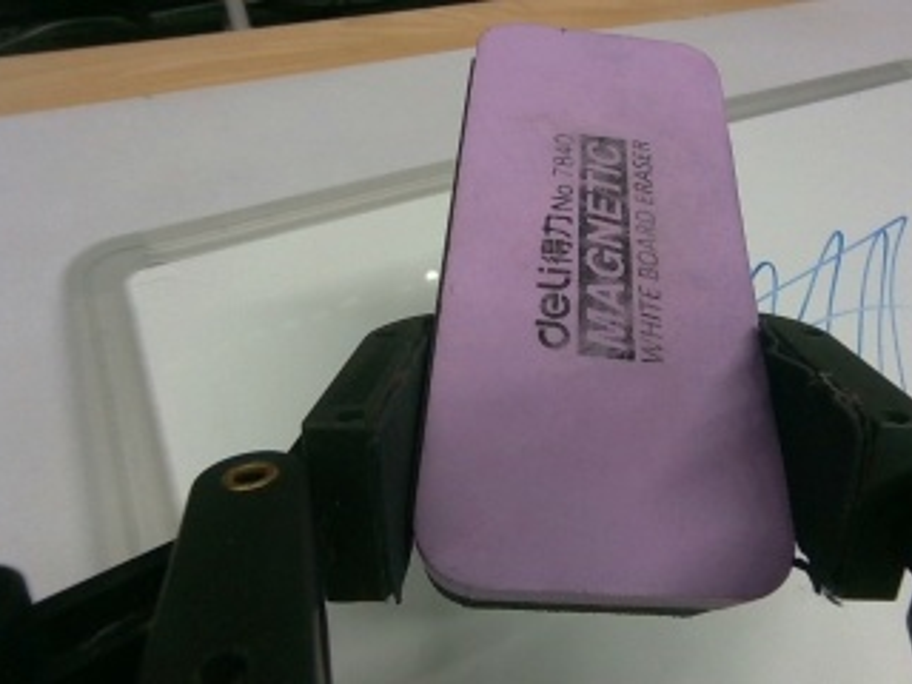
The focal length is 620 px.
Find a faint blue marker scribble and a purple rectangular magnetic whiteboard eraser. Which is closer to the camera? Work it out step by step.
Faint blue marker scribble: at (836, 294), depth: about 23.7 cm
Purple rectangular magnetic whiteboard eraser: at (602, 500), depth: about 8.3 cm
Comparison: 8.3 < 23.7
Closer: purple rectangular magnetic whiteboard eraser
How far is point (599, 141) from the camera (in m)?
0.121
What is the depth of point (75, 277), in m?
0.201
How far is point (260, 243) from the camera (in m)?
0.221
